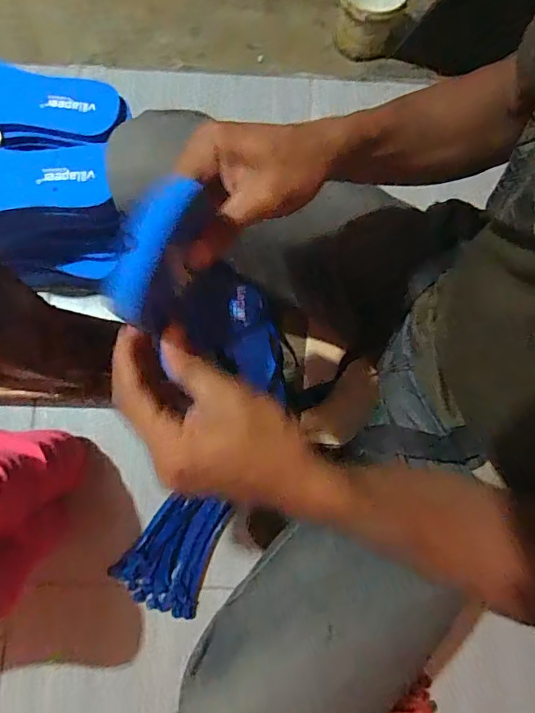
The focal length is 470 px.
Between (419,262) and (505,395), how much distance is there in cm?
17.2

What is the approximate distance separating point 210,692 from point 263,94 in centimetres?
77.8

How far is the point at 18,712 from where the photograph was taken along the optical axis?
2.237ft

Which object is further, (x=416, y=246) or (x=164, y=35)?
(x=164, y=35)

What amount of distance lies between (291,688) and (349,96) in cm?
78.7

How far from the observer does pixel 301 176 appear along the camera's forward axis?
0.253 metres

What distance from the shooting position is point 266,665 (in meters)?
0.338

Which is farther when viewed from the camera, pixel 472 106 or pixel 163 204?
pixel 472 106

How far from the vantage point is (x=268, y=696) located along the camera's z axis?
33.2cm

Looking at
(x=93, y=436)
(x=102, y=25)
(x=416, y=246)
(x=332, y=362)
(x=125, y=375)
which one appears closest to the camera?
(x=125, y=375)

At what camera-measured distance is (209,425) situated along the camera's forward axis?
24.4 cm

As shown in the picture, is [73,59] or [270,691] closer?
[270,691]

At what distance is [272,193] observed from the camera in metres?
0.247

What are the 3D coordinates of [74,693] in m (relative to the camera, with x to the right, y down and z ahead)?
(-0.265, 0.446, 0.692)

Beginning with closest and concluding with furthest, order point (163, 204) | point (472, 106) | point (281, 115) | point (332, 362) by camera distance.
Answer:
1. point (163, 204)
2. point (472, 106)
3. point (332, 362)
4. point (281, 115)

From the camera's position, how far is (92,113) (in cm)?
49.8

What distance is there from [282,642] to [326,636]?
0.102 feet

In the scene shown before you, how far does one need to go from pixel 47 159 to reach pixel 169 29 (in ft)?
2.103

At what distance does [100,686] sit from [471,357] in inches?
26.06

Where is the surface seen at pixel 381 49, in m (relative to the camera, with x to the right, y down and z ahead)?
(0.233, -0.635, 0.908)

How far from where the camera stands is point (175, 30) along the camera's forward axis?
90.1cm

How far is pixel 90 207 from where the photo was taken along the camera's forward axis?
0.485 meters

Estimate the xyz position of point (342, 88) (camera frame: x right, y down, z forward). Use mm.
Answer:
(126, -462, 760)
